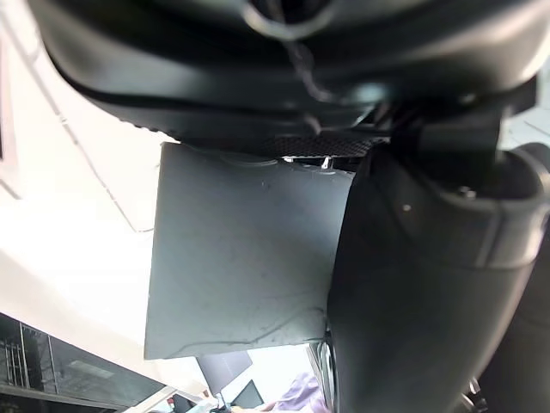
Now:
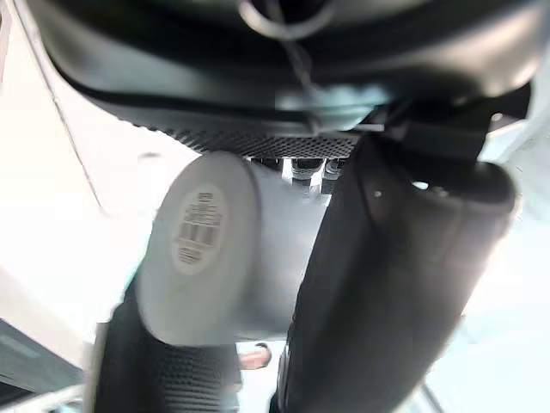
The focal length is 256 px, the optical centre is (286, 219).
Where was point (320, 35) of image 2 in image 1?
on the gripper
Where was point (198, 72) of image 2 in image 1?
on the gripper
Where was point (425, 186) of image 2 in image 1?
moved
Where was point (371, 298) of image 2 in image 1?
moved
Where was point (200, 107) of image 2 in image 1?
on the gripper
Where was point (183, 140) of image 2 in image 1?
on the gripper
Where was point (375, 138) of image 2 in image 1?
on the gripper
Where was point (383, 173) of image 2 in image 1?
on the gripper
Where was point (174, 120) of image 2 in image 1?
on the gripper
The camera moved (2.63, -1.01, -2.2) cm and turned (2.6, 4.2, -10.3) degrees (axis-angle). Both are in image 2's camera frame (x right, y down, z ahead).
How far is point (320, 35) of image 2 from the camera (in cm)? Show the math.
Match in image 1: it moves with the camera, so can't triangulate
Estimated depth ~ 4.4 cm
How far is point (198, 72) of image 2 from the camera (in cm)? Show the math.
Match in image 1: it moves with the camera, so can't triangulate
Estimated depth ~ 4.9 cm
